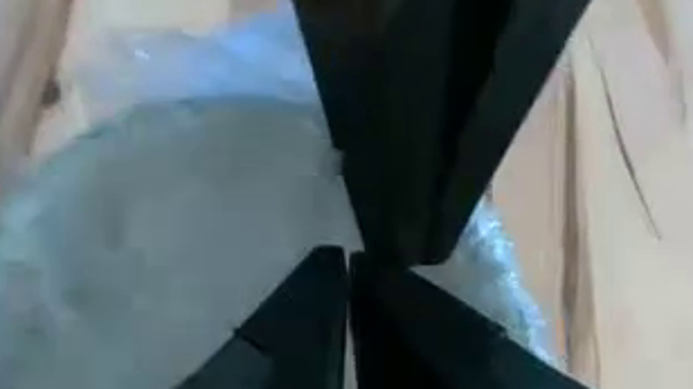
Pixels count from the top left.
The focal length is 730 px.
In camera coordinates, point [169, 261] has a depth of 12 centimeters.
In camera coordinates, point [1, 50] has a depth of 21 centimeters.
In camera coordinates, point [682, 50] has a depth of 29 centimeters.
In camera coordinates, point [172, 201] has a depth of 12 centimeters.
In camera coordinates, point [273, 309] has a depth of 8 centimeters.
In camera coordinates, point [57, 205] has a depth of 12 centimeters.
